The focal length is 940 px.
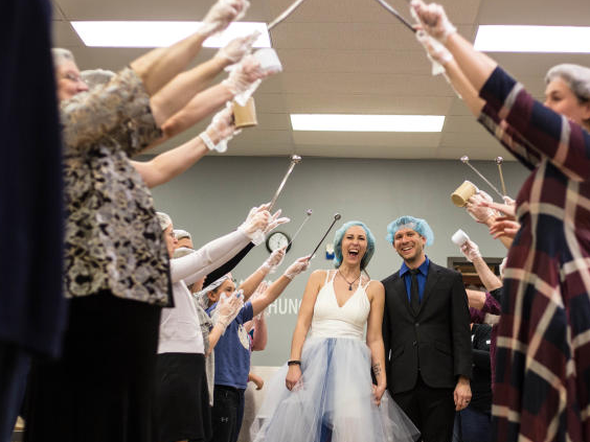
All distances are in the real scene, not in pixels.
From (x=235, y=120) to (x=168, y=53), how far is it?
550 mm

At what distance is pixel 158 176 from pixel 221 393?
2.89 m

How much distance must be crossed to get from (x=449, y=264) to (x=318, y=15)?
4.06m

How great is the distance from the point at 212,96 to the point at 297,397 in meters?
2.39

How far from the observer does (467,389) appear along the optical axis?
4326mm

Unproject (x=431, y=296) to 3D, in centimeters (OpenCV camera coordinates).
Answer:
(66, 36, 448)

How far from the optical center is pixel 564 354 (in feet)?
6.61

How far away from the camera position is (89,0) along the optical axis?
5773mm

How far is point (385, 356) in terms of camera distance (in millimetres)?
4527

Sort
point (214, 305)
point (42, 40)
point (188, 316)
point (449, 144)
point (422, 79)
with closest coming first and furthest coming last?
point (42, 40), point (188, 316), point (214, 305), point (422, 79), point (449, 144)

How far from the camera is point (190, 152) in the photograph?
7.52 feet

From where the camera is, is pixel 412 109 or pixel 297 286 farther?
pixel 297 286

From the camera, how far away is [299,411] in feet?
14.0

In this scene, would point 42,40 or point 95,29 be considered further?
point 95,29

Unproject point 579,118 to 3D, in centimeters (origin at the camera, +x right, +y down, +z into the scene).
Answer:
(69, -25, 226)

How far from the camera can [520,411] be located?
6.72 ft

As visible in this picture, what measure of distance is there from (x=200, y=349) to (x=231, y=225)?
556 centimetres

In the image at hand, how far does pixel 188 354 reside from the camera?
367 centimetres

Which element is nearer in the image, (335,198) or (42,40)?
(42,40)

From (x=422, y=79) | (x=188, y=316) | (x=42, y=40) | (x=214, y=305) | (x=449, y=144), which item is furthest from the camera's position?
(x=449, y=144)

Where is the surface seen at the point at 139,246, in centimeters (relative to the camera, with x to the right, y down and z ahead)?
(-31, 5, 188)

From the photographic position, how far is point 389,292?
4.62 metres

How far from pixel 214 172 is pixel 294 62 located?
282cm
